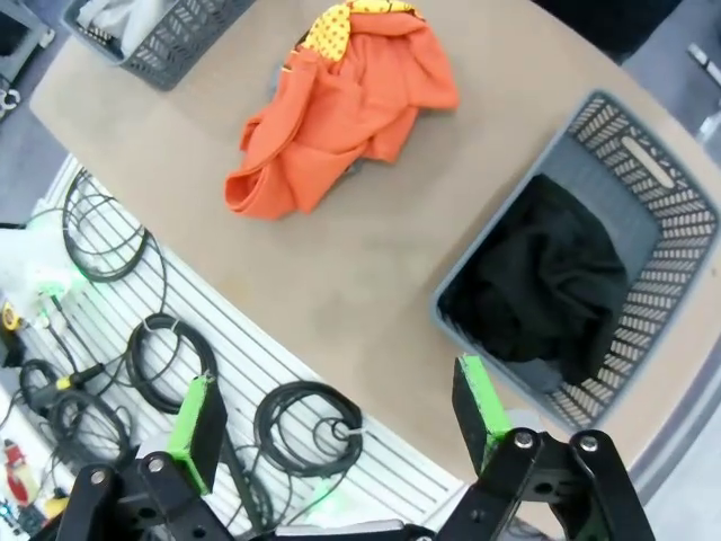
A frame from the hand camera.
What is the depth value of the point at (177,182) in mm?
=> around 513 millimetres
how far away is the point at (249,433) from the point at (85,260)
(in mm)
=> around 462 millimetres
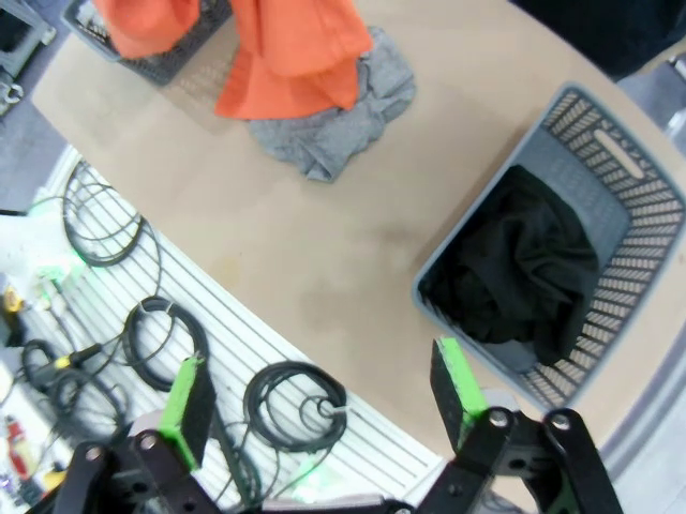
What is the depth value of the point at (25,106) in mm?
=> around 1512 millimetres
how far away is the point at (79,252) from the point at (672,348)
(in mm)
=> around 2002 millimetres
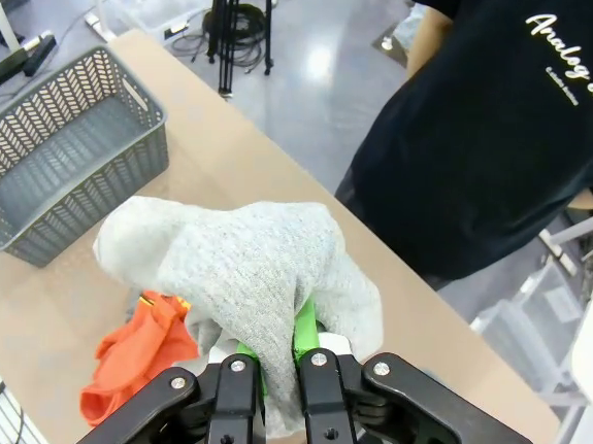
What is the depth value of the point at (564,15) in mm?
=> around 262 millimetres
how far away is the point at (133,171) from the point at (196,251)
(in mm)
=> around 437 millimetres
